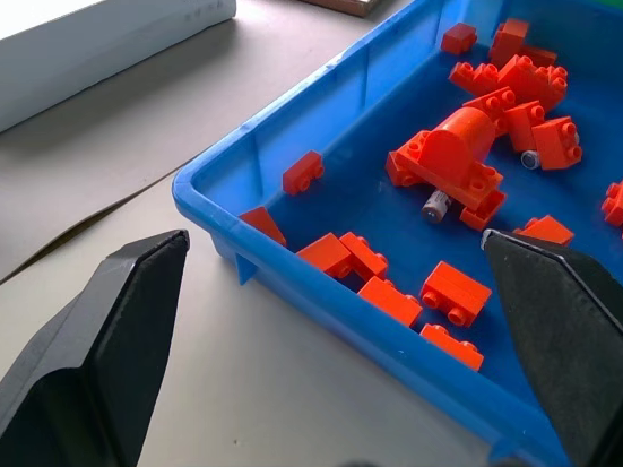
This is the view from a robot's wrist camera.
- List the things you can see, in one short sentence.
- I can see a blue tray, red-orange toy bricks, small silvery cylinders, a white object and two dark gripper fingers.
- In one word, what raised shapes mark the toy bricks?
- Studs
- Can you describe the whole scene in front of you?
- A blue plastic tray sits on a pale surface, holding scattered red-orange toy bricks, some of them piled together with a couple of small silvery cylinders among them. Two dark gripper fingers reach in from the left and right edges, and part of a white object shows at the top left.
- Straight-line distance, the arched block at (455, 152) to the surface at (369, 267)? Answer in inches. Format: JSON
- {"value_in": 3.2}
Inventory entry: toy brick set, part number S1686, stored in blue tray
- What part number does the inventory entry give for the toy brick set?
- Part number S1686
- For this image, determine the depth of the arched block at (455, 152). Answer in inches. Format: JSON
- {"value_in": 9.8}
